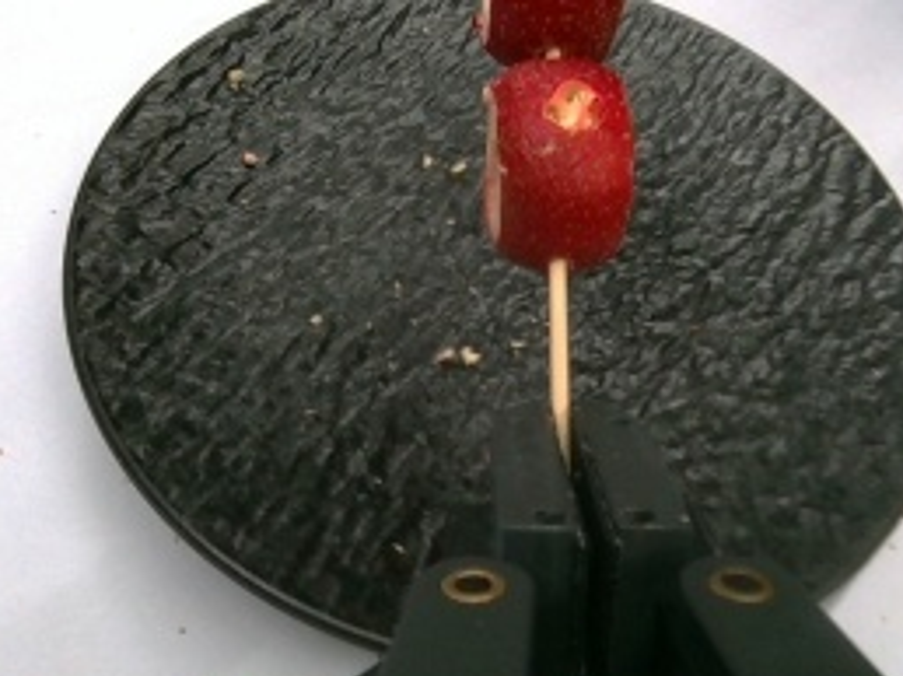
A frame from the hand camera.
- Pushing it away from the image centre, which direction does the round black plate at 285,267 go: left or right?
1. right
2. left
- 2. left
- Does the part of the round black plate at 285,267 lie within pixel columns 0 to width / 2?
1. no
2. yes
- 2. yes
